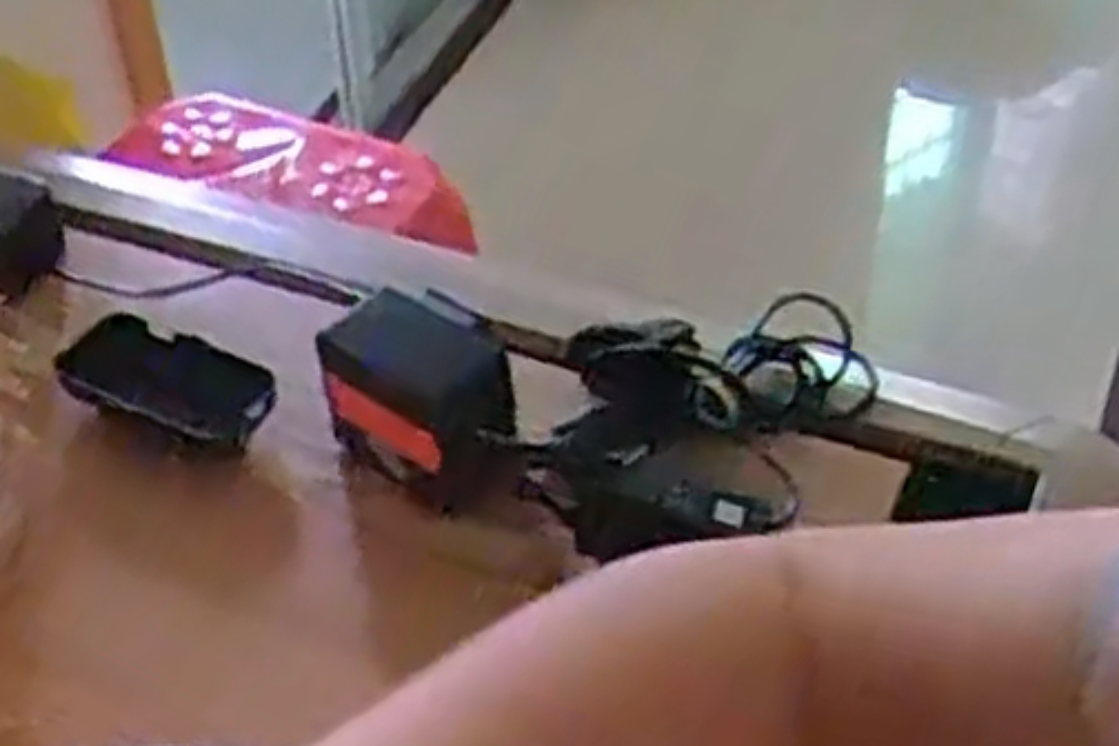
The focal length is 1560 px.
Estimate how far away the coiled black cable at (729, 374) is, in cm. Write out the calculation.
Opposite edges: (593, 394), (857, 350)
Physical span ≈ 12.1 cm
Span in the image = √((857 − 593)² + (394 − 350)²) = 268 px
Distance from the camera = focal length × physical span / span in the image = 1560 × 12.1 / 268 = 70.4 cm
